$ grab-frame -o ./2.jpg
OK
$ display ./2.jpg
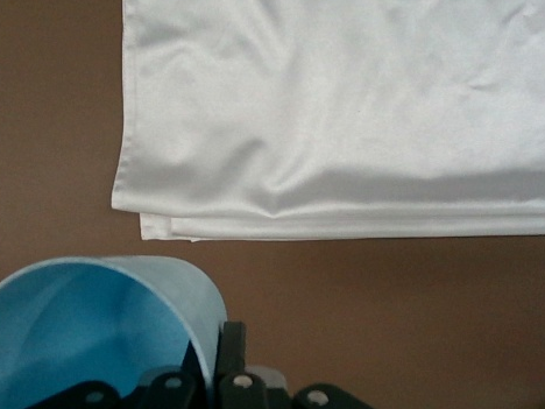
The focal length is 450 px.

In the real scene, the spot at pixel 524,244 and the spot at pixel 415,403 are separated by 17 cm, point to point.
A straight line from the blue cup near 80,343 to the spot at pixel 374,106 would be 31 cm long.
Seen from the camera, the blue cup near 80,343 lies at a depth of 17 cm.
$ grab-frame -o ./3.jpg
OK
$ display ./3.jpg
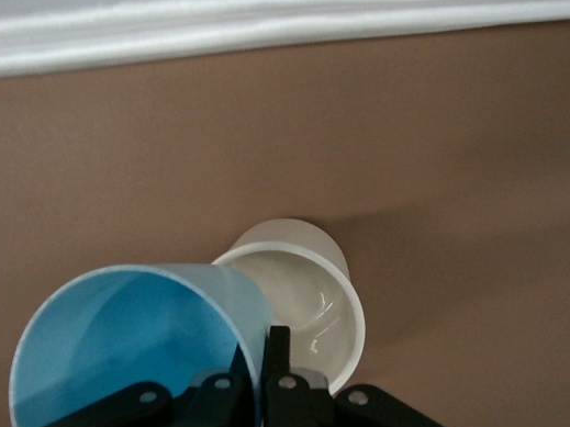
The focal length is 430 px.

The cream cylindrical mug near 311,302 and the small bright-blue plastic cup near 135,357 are 15 cm apart.
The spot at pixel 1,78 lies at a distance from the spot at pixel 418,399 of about 37 cm.
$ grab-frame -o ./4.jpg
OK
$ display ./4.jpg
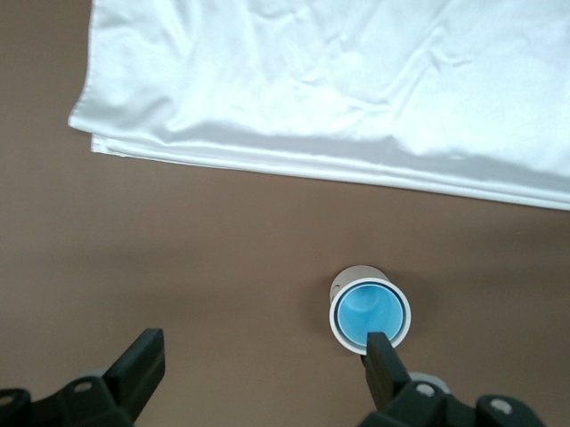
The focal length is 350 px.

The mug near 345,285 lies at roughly 41 cm from the camera.
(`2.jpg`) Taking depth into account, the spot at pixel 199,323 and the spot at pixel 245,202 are 26 cm apart.
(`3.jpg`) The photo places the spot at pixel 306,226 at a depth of 27 cm.
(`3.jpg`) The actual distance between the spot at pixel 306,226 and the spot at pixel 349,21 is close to 13 cm.
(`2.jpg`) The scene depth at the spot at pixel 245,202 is 39 cm.
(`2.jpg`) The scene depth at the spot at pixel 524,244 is 40 cm.
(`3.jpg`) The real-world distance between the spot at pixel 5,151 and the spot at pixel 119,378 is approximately 22 cm.
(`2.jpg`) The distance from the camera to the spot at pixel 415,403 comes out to 41 cm.
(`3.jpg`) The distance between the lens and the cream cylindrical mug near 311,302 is 30 cm.
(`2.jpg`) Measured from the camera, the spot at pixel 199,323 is 14 cm away.
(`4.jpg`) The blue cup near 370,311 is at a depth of 46 cm.
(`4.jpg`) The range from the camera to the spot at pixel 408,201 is 47 cm.
